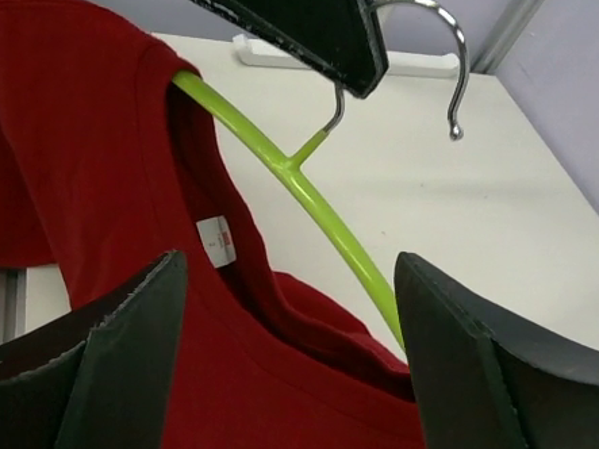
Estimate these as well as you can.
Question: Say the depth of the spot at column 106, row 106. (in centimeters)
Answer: 23.7

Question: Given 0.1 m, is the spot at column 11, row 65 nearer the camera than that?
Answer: No.

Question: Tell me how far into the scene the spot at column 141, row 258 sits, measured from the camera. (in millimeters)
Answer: 258

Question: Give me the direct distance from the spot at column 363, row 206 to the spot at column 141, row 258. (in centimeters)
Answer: 35.5

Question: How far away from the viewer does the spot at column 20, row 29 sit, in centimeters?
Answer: 24.2

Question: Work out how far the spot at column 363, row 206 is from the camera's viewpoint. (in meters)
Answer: 0.580

